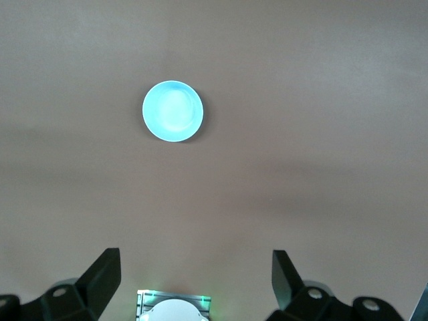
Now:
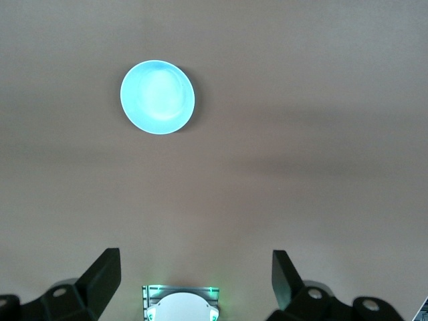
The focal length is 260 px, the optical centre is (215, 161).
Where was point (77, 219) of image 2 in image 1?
[87, 217]
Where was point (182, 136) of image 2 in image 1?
[189, 146]
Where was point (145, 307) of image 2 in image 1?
[138, 315]
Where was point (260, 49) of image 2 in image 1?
[258, 79]
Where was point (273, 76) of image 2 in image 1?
[268, 101]
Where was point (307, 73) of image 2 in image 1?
[296, 100]
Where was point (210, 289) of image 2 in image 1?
[202, 299]
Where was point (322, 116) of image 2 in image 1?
[308, 137]
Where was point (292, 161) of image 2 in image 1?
[282, 175]
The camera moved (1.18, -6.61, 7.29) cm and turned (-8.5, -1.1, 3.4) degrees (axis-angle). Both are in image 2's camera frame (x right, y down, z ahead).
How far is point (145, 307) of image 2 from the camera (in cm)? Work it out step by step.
In image 1: (138, 315)
Lens distortion: small
Without the rotation = (138, 315) rotated by (8.5, 1.1, -3.4) degrees = (156, 270)
Disparity in y = 270 - 307 = -37 px
Pixels from centre = 270 - 161 = 109 px
Depth = (focal length * move down - pixels from centre * move ahead) / disparity = (260 * (-6.61) - 109 * 7.29) / (-37) = (-1718.6 - 794.61) / (-37) = -2513.21 / (-37) = 67.9 cm
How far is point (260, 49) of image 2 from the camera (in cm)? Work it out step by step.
In image 1: (258, 79)
Lens distortion: small
Without the rotation = (258, 79) rotated by (8.5, 1.1, -3.4) degrees = (260, 31)
Disparity in y = 31 - 49 = -18 px
Pixels from centre = 31 - 161 = -130 px
Depth = (focal length * move down - pixels from centre * move ahead) / disparity = (260 * (-6.61) - (-130) * 7.29) / (-18) = (-1718.6 - (-947.7)) / (-18) = -770.9 / (-18) = 42.8 cm
